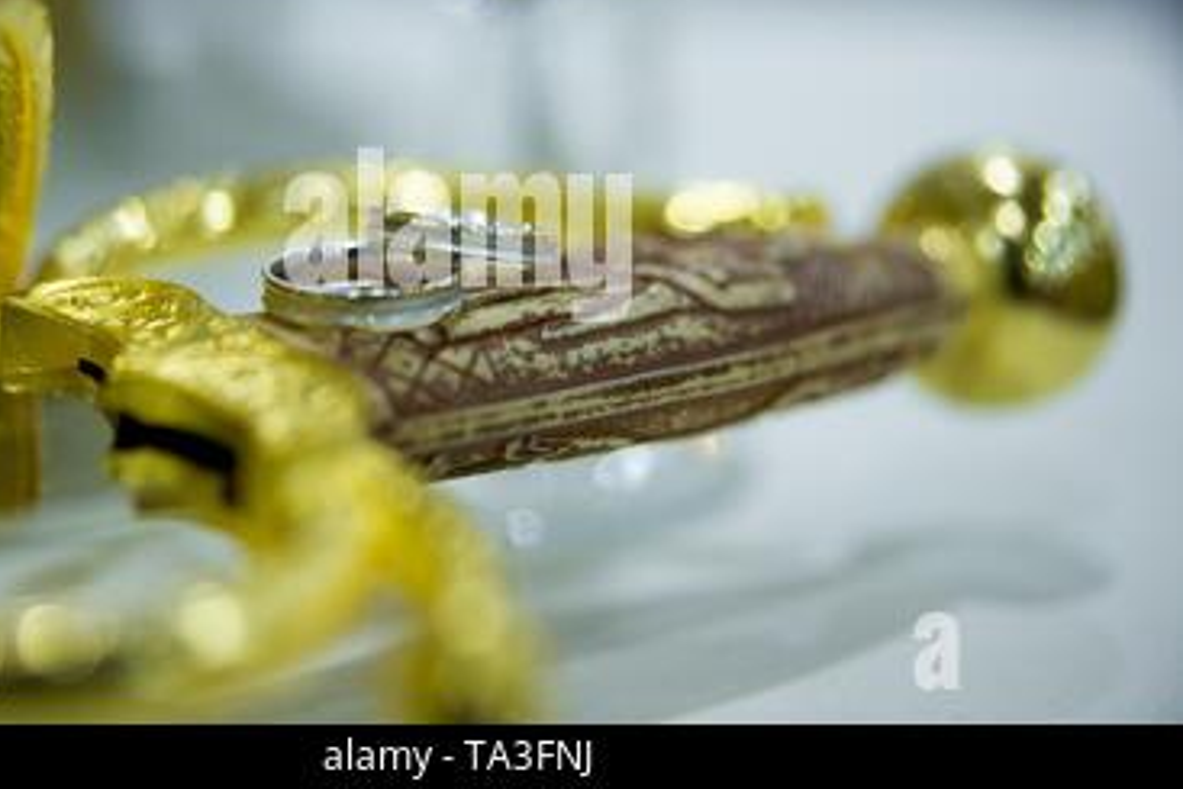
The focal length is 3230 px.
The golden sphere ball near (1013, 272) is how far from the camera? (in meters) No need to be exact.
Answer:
approx. 0.34 m
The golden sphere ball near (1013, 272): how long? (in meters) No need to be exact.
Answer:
approx. 0.03 m
